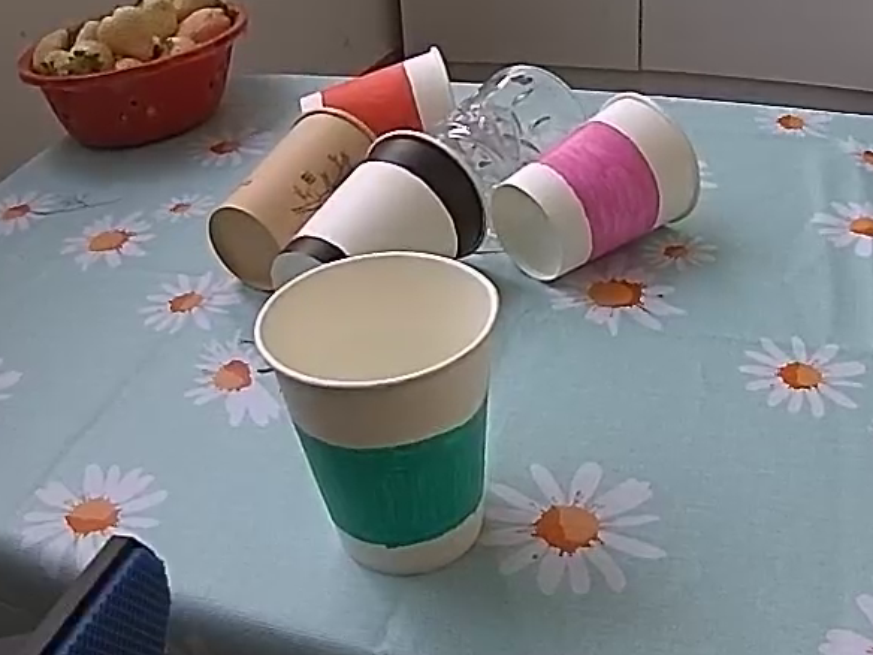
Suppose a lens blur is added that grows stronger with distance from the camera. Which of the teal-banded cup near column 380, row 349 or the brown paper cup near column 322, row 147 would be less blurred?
the teal-banded cup
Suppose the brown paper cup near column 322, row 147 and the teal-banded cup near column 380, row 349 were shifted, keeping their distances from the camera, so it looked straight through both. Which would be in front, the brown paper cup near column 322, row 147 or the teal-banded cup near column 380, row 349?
the teal-banded cup
